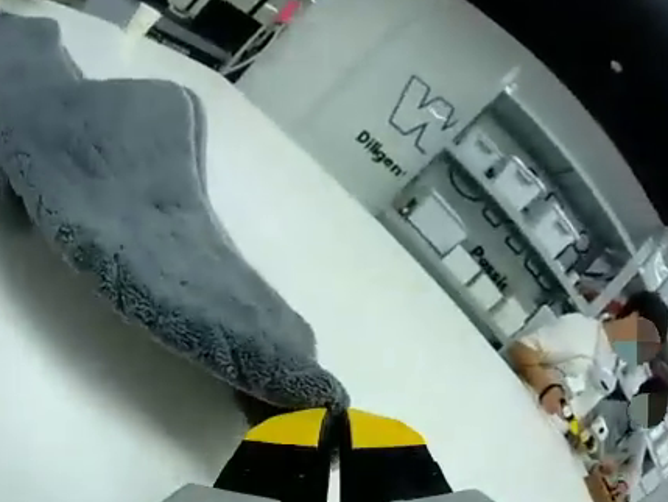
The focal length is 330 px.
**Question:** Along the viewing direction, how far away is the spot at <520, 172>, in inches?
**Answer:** About 67.2 inches

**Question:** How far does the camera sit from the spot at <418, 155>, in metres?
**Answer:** About 2.464 metres

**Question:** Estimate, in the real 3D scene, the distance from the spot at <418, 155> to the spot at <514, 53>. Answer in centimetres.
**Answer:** About 129.6 centimetres

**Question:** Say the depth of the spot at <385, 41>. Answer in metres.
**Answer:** About 2.267 metres

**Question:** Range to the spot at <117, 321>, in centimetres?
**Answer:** About 12.7 centimetres

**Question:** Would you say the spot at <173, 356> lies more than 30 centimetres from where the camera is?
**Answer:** No

